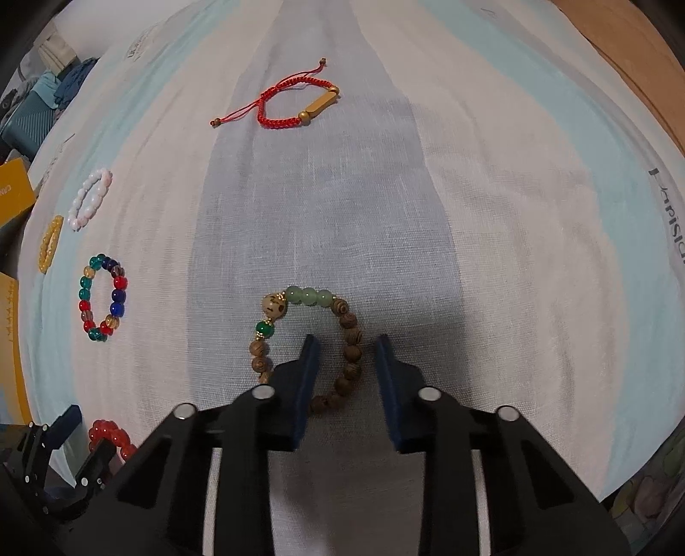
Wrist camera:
[request] From the camera's viewpoint, is the spot at (169, 232) closer in than the spot at (362, 459)? Answer yes or no.
[reply] No
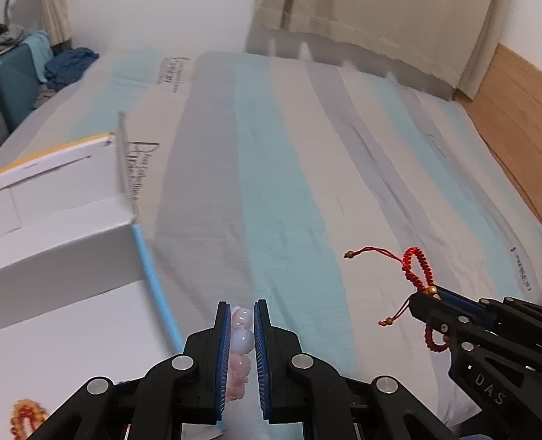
[request] From the camera's viewpoint, is the spot at (113, 417) closer in than the spot at (273, 259)? Answer yes or no.
[reply] Yes
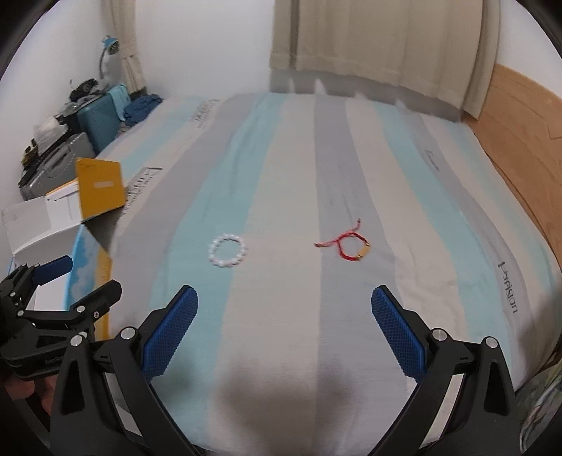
[request] From the camera's viewpoint, is the spot at (385, 324) closer in than the spot at (420, 297)? Answer yes or no.
[reply] Yes
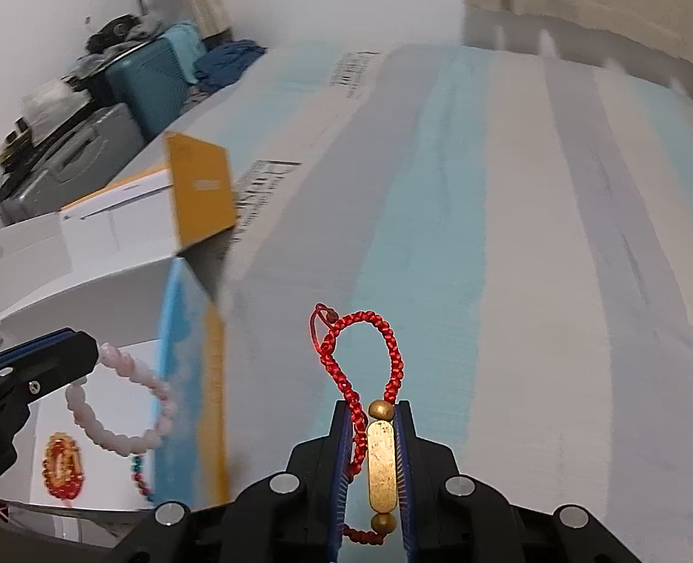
[request] From the camera's viewpoint, is the spot at (681, 257) closer in than the spot at (269, 456)? Answer yes or no.
[reply] No
